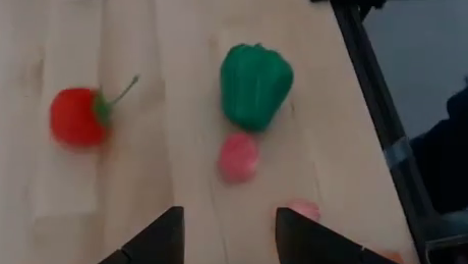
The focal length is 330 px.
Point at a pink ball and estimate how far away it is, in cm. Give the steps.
Pixel: (239, 151)
Opposite edges: (238, 133), (238, 181)
Apparent size = 181 - 133 = 48 px
Physical size: about 3.2 cm
Distance from the camera = focal length * physical size / apparent size = 330 * 3.2 / 48 = 22.0 cm
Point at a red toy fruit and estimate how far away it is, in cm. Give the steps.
Pixel: (80, 108)
Opposite edges: (91, 89), (101, 142)
Apparent size = sqrt((101 - 91)^2 + (142 - 89)^2) = 54 px
Physical size: about 3.5 cm
Distance from the camera = focal length * physical size / apparent size = 330 * 3.5 / 54 = 21.4 cm
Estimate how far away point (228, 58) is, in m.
0.221
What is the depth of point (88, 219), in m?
0.213
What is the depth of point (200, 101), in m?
0.249
